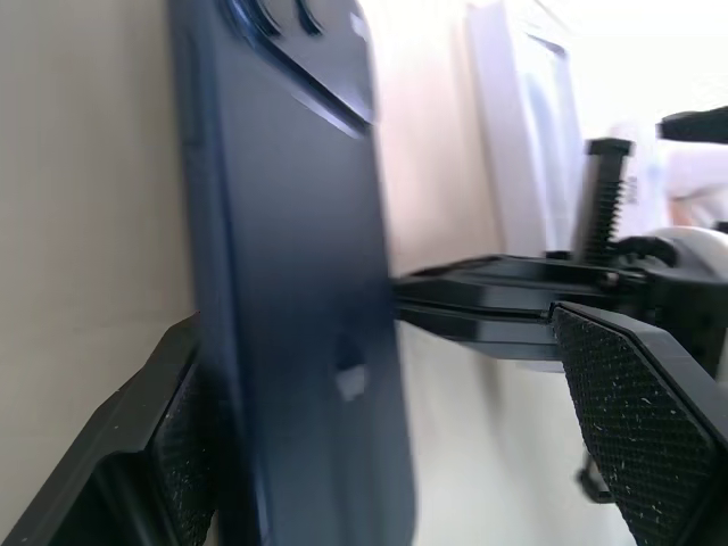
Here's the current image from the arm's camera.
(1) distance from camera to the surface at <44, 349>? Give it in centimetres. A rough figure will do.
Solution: 8 centimetres
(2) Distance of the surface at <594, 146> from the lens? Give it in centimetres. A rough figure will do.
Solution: 16 centimetres
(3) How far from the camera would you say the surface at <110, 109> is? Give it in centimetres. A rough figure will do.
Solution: 9 centimetres
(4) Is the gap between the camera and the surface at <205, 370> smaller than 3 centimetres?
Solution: no
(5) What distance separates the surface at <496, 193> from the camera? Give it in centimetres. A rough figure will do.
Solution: 24 centimetres
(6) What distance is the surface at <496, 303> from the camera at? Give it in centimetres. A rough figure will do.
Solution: 13 centimetres
